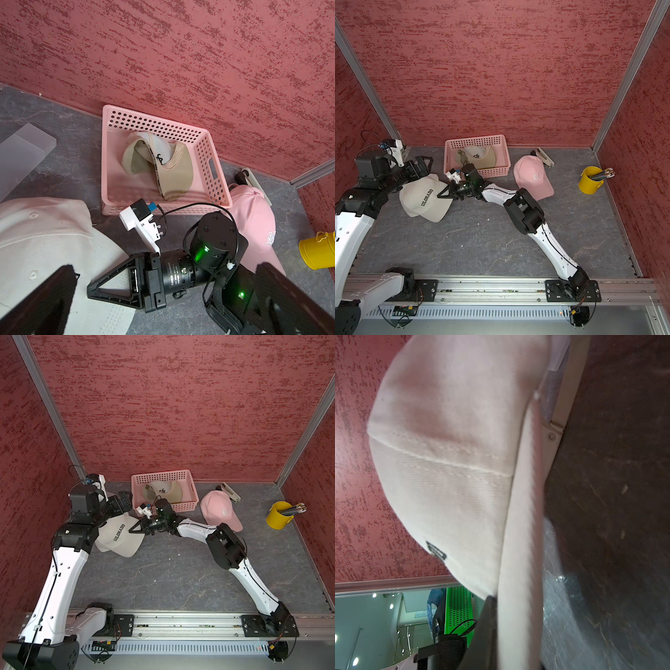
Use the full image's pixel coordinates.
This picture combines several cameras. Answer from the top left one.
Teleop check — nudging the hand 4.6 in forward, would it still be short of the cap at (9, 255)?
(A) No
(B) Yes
A
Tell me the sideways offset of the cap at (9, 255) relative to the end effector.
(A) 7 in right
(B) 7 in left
B
